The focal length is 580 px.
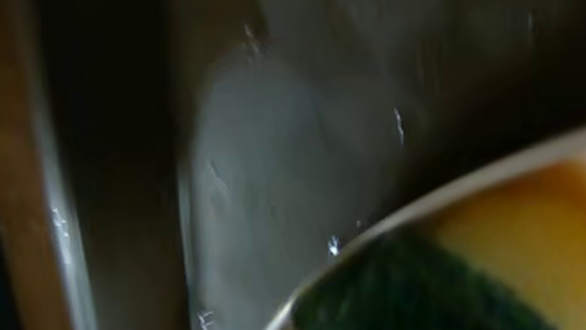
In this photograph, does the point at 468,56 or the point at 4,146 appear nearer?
the point at 468,56

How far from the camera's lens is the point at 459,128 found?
0.279ft

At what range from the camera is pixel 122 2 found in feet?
0.314

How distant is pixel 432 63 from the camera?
0.267 ft

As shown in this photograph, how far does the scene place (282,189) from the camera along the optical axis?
0.103 m

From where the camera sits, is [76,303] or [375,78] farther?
[76,303]

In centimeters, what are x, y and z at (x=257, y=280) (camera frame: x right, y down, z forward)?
(-0.6, 2.2, 11.6)

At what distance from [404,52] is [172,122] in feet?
0.141

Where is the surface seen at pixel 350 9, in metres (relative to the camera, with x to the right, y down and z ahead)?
(0.008, -0.022, 0.082)

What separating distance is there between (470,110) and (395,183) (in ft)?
0.059

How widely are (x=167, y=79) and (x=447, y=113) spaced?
1.82 inches

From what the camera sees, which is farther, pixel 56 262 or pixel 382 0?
pixel 56 262

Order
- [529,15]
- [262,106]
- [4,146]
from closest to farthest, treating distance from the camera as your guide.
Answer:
[529,15]
[262,106]
[4,146]

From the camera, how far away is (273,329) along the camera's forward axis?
0.396 ft

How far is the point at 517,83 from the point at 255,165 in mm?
46

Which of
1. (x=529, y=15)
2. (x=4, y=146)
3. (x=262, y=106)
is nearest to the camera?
(x=529, y=15)

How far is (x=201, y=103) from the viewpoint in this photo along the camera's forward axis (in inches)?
3.92

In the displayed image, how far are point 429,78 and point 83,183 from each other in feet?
0.236

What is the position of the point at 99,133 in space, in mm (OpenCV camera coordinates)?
(-34, -6, 112)

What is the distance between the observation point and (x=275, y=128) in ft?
0.318

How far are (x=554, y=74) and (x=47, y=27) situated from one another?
8.3cm

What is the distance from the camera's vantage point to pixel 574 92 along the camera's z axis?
3.01 inches

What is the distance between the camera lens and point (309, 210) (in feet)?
0.338
